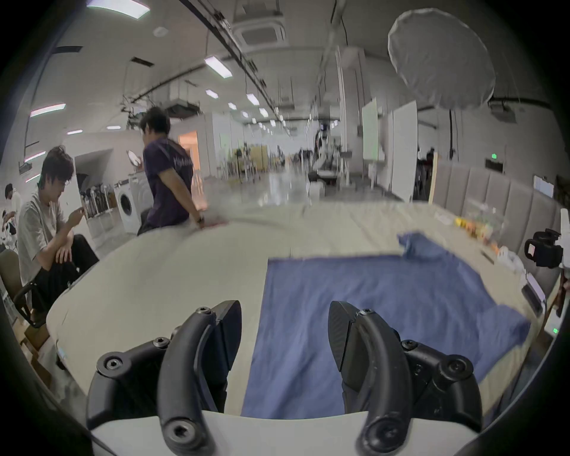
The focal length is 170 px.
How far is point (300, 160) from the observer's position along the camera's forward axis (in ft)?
21.367

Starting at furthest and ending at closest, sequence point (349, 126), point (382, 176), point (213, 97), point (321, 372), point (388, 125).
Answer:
point (213, 97) → point (349, 126) → point (382, 176) → point (388, 125) → point (321, 372)

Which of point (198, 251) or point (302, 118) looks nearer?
point (198, 251)

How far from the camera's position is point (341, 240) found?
0.583 meters

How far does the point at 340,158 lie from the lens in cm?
376.5

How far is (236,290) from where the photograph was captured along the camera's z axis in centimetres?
39.1

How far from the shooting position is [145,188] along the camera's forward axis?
5.970 ft

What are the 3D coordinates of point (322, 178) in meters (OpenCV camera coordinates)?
(0.881, -1.188, 3.810)

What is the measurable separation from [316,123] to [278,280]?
7.214 meters

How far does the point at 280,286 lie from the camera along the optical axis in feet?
1.303

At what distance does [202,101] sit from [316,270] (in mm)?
8344

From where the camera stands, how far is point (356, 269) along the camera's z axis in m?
0.433

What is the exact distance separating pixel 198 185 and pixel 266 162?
9.551 feet

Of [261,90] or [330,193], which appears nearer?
[330,193]

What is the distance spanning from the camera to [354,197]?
298.7cm

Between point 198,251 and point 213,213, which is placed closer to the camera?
point 198,251

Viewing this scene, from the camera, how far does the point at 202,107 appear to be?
5.604 metres

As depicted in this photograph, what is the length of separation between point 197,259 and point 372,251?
1.928 feet

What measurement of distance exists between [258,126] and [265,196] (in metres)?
4.593

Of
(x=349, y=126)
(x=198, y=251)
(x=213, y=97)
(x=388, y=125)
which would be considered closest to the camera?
(x=198, y=251)

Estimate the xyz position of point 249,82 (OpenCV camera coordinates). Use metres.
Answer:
(-1.425, -5.921, 5.040)

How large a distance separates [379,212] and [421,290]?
596 mm

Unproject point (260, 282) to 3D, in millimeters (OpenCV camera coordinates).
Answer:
(-62, 137, 415)
